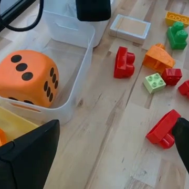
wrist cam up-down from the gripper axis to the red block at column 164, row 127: down 3.6 inches
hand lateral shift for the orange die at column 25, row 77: left 4.9 inches
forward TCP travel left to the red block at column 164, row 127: 5.9 inches
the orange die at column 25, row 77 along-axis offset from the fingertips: 6.0 inches
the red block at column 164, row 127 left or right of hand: right
